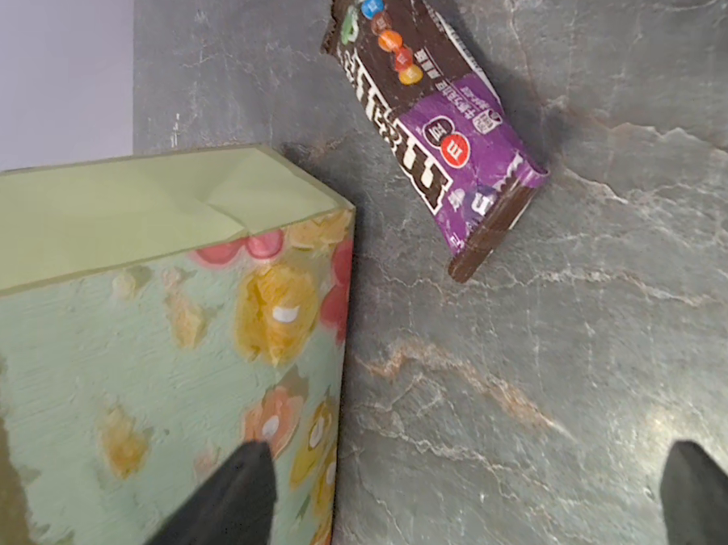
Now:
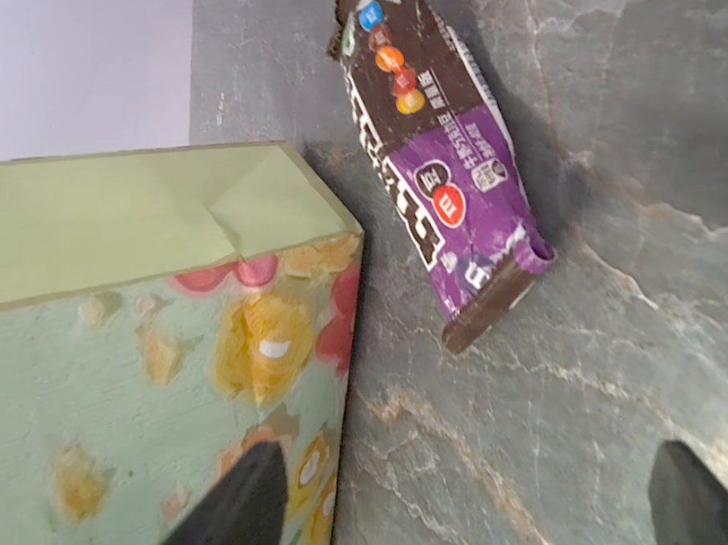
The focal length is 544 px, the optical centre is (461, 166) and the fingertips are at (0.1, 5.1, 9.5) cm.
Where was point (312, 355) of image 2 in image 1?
[317, 321]
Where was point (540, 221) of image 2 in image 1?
[530, 154]
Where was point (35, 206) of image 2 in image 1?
[40, 206]
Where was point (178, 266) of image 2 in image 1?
[197, 243]
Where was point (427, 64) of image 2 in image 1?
[422, 43]
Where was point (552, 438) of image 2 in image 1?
[549, 333]
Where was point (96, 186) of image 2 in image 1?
[94, 188]
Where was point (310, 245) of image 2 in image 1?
[310, 220]
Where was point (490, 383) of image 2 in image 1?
[491, 305]
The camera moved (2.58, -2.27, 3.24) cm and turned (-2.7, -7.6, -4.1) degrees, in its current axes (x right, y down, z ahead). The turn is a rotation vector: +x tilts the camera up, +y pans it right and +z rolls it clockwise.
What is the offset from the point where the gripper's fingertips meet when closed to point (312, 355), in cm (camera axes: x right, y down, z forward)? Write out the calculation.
Same point in image 1: (317, 321)
Lens distortion: small
Corrected for the turn = (317, 321) rotated by (2.7, 7.6, 4.1) degrees = (384, 282)
Disparity in y = 282 − 355 = -73 px
Pixels from centre = 282 − 166 = 116 px
Depth = (focal length × move down − pixels from centre × move ahead) / disparity = (544 × (-2.27) − 116 × 3.24) / (-73) = (-1234.88 − 375.84) / (-73) = -1610.72 / (-73) = 22.1 cm
Right of the camera ≈ -6.1 cm
Down from the camera ≈ 7.2 cm
Offset = (right, down, depth) − fingertips = (-6.1, 7.2, 22.1) − (0.1, 5.1, 9.5) = (-6.2, 2.1, 12.6) cm
Would closing now pinch that exact spot? no
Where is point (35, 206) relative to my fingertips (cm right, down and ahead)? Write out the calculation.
Same point in image 1: (40, 206)
Lens distortion: small
Corrected for the turn = (40, 206) rotated by (2.7, 7.6, 4.1) degrees = (145, 153)
Disparity in x = 145 − 35 = 110 px
Pixels from centre = 145 − 461 = -316 px
Depth = (focal length × move right − pixels from centre × move ahead) / disparity = (544 × 2.58 − (-316) × 3.24) / 110 = (1403.52 − (-1023.84)) / 110 = 2427.36 / 110 = 22.1 cm
Right of the camera = (x − centre x) × depth / focal length = (35 − 461) × 22.1 / 544 = -17.3 cm
Down from the camera = (y − centre y) × depth / focal length = (206 − 166) × 22.1 / 544 = 1.6 cm
Offset = (right, down, depth) − fingertips = (-17.3, 1.6, 22.1) − (0.1, 5.1, 9.5) = (-17.4, -3.5, 12.6) cm
Would closing now pinch that exact spot? no
